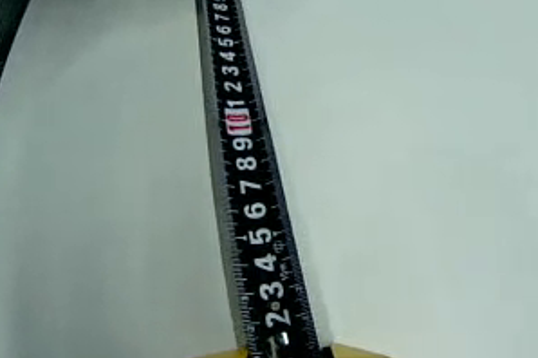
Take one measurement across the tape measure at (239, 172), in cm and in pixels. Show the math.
Physical size ≈ 2.6 cm
Edges: (214, 178), (277, 164)
Size in pixels = √((277 − 214)² + (178 − 164)²) = 65 px
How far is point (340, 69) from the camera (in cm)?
18.3
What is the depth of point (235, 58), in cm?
17.7
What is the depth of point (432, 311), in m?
0.131
